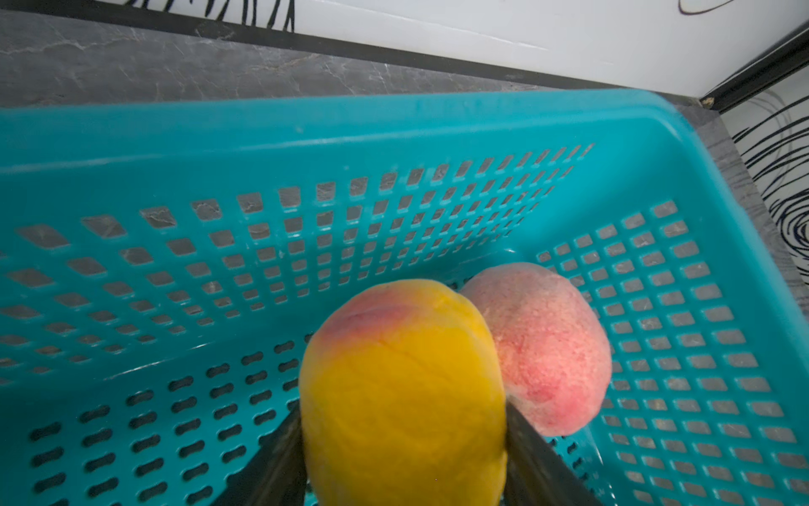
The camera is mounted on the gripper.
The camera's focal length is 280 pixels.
(1) If this photo were flipped left to right, would the held yellow peach located at (402, 372) appear to the left or right of the pink peach located at (556, 351)?
Solution: right
(2) Reading the image from left to right, which do you come to first, the held yellow peach located at (402, 372) or the pink peach located at (556, 351)?
Solution: the held yellow peach
(3) With depth measured from the camera, does `depth(the pink peach located at (556, 351)) > depth(the held yellow peach located at (402, 372))` hold?
Solution: yes
